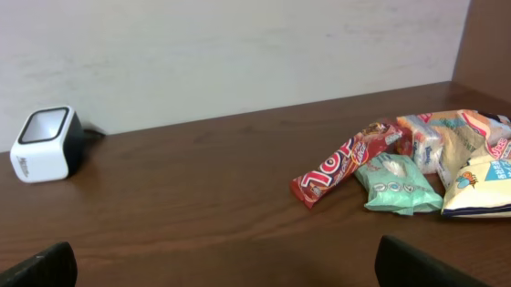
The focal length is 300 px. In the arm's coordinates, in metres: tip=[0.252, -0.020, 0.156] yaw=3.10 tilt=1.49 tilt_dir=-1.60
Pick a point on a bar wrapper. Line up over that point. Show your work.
Bar wrapper: at (310, 186)
Spot straight below the gripper: below the picture
Offset right in the picture ~ 0.084 m
Offset up in the picture ~ 0.214 m
Picture right, in the arm's axes = (cos(yaw), sin(yaw)) = (cos(3.10), sin(3.10)) = (-0.999, 0.042)
Picture up, in the arm's axes = (-sin(yaw), cos(yaw)) = (-0.042, -0.999)
Move = offset right * picture right + offset up * picture up = 0.084 * (-0.999, 0.042) + 0.214 * (-0.042, -0.999) = (-0.093, -0.210) m
Goal = tip + move = (0.252, -0.020) + (-0.093, -0.210) = (0.159, -0.230) m
Length of the move = sqrt((-0.093)**2 + (-0.210)**2) = 0.230 m
Already lined up (within 0.02 m)? 0.230 >= 0.02, so no
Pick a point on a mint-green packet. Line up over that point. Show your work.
Mint-green packet: at (401, 193)
Spot straight below the gripper: below the picture
Offset right in the picture ~ 0.172 m
Offset up in the picture ~ 0.186 m
Picture right, in the arm's axes = (cos(yaw), sin(yaw)) = (cos(3.10), sin(3.10)) = (-0.999, 0.042)
Picture up, in the arm's axes = (-sin(yaw), cos(yaw)) = (-0.042, -0.999)
Move = offset right * picture right + offset up * picture up = 0.172 * (-0.999, 0.042) + 0.186 * (-0.042, -0.999) = (-0.180, -0.179) m
Goal = tip + move = (0.252, -0.020) + (-0.180, -0.179) = (0.072, -0.199) m
Length of the move = sqrt((-0.180)**2 + (-0.179)**2) = 0.254 m
Already lined up (within 0.02 m)? 0.254 >= 0.02, so no
